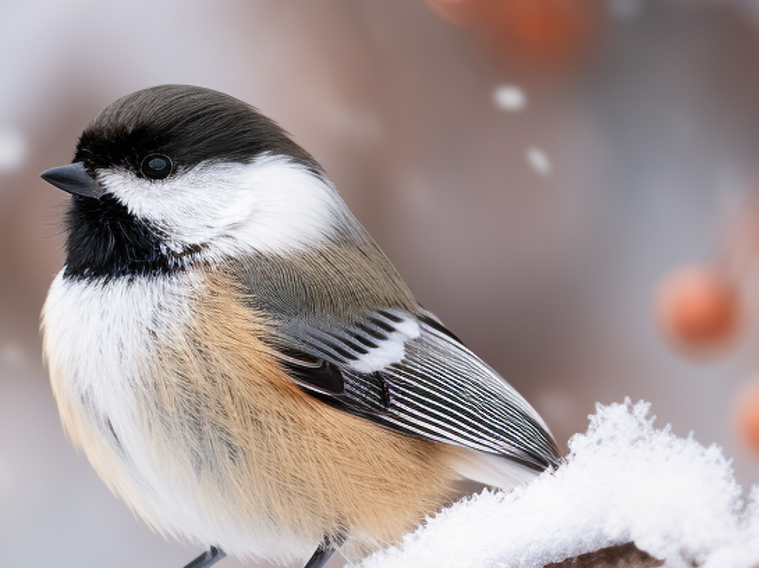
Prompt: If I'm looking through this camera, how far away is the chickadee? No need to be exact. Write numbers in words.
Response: twenty-three centimetres

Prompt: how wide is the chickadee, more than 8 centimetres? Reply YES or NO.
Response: NO

